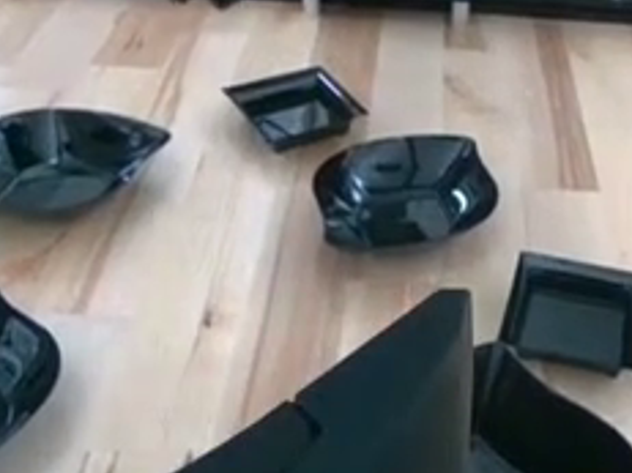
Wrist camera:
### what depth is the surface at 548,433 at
322 mm.

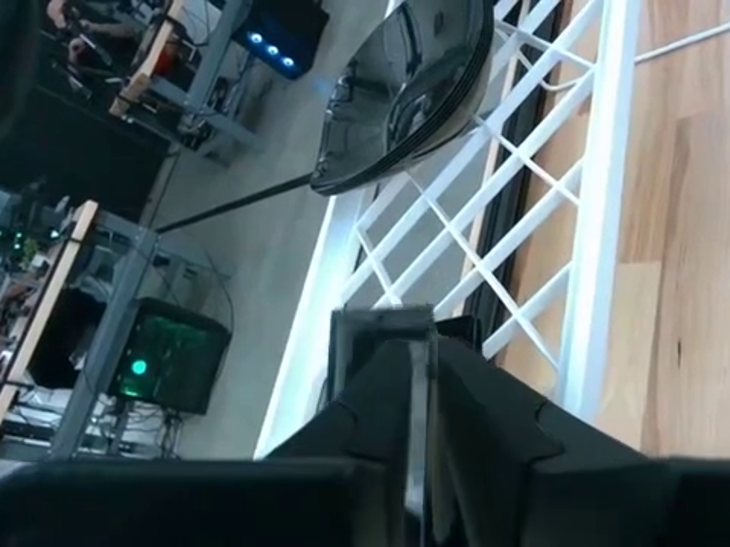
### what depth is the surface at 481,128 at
192 mm.

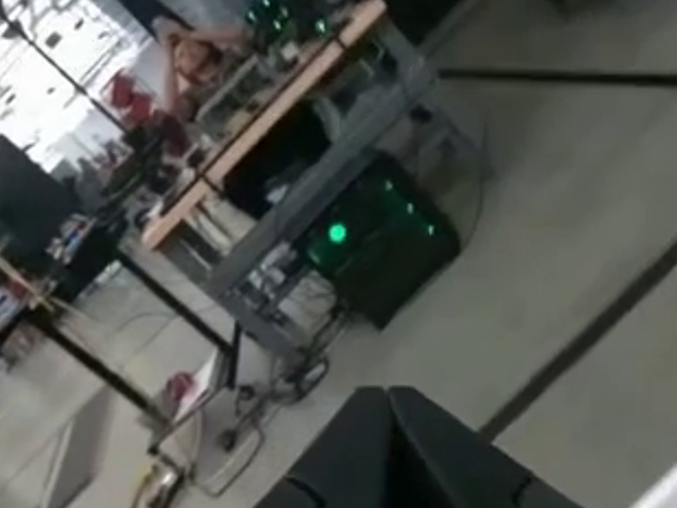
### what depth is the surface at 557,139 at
2633 mm.

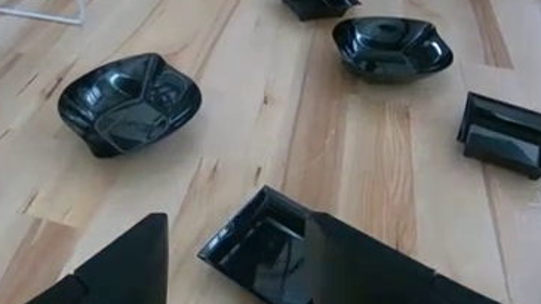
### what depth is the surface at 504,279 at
268 mm.

